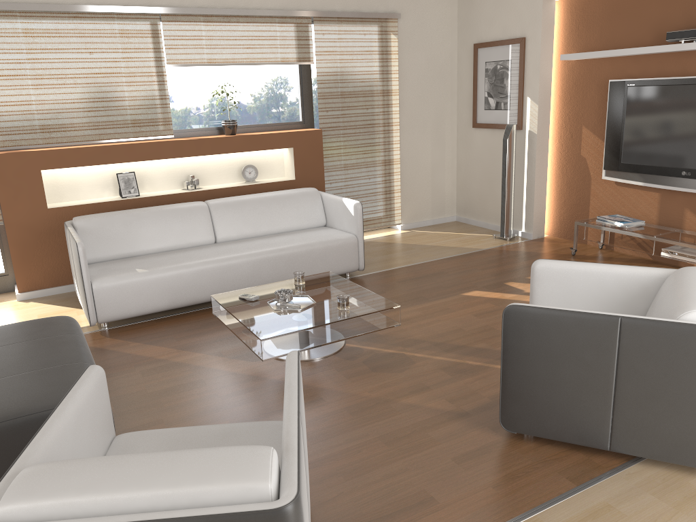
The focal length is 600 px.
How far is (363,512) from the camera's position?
2318 millimetres

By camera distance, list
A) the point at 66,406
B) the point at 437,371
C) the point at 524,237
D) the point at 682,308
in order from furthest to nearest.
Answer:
the point at 524,237 > the point at 437,371 > the point at 682,308 > the point at 66,406

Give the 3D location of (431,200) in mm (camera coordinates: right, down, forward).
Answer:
(971, -709, 7027)

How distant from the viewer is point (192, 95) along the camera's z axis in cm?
568

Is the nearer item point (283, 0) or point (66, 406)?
point (66, 406)

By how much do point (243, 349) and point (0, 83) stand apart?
9.63 ft

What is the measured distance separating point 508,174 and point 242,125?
2708 millimetres

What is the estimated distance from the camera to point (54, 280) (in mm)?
5113

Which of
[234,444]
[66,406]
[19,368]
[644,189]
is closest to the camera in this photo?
[66,406]

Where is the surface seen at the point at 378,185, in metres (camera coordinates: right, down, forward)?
(0.33, -0.82, 6.60)

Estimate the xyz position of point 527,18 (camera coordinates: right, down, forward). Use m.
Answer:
(1.73, -2.34, 5.82)

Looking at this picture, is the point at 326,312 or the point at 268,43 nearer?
the point at 326,312

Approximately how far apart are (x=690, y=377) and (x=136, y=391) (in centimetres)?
272

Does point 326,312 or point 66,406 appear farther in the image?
point 326,312

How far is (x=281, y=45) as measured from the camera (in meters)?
5.72

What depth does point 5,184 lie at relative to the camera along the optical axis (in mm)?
4781

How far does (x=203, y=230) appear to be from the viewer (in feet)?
16.5

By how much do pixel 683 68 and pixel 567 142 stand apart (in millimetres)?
1284

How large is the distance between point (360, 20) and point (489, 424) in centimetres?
456

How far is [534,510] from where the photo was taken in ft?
7.50

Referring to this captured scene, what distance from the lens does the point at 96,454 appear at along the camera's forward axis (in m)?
2.03

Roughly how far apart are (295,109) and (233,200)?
1522mm

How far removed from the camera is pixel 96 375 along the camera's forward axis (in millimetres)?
2097
